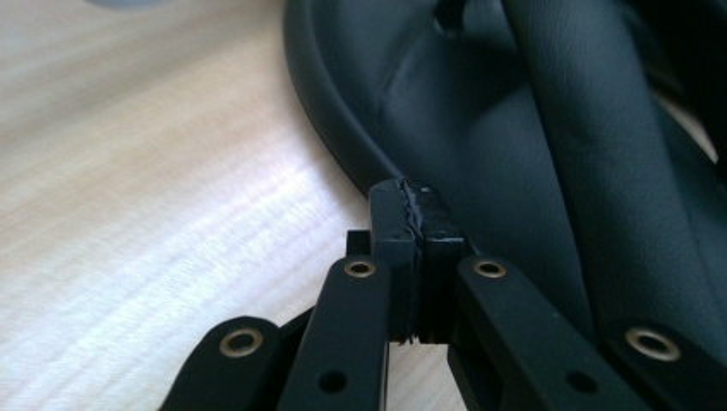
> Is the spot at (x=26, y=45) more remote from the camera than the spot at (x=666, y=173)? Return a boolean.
true
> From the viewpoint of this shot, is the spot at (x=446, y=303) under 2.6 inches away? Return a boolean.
false
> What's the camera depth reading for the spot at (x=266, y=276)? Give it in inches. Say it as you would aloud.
five inches
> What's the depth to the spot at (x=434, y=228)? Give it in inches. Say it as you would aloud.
three inches
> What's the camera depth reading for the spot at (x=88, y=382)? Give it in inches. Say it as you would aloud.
four inches
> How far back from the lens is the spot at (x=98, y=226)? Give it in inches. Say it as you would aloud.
four inches
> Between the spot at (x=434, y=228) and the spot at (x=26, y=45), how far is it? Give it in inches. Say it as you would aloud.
six inches
